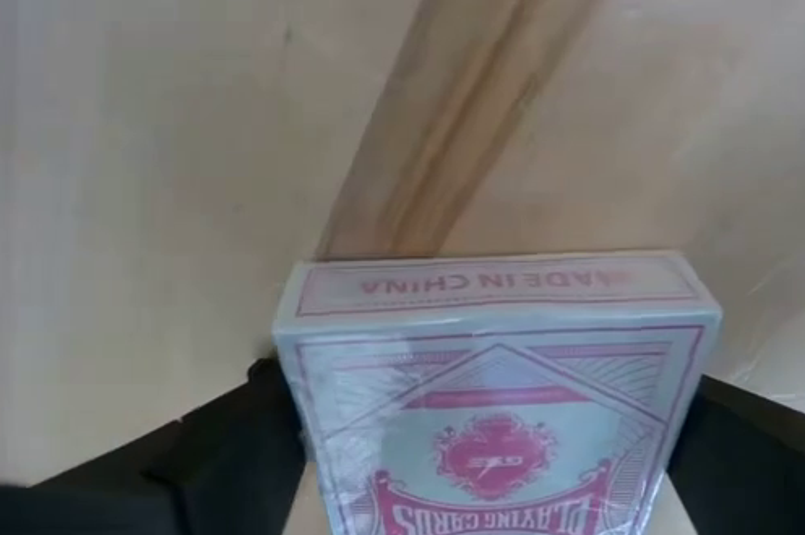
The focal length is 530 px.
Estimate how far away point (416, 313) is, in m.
0.076
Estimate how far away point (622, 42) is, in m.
0.064
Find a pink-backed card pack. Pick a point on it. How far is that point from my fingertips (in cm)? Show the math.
Where the fingertips would meet: at (484, 378), depth ≈ 10.9 cm
Pink-backed card pack: at (492, 375), depth ≈ 8.1 cm
Ahead = object depth − fingertip depth = 8.1 − 10.9 = -2.8 cm
Right of the fingertips ≈ -0.2 cm
Down from the fingertips ≈ -0.5 cm
Straight-line distance = √(ahead² + right² + down²) = √((-2.8)² + (-0.2)² + (-0.5)²) = 2.9 cm
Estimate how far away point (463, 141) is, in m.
0.072
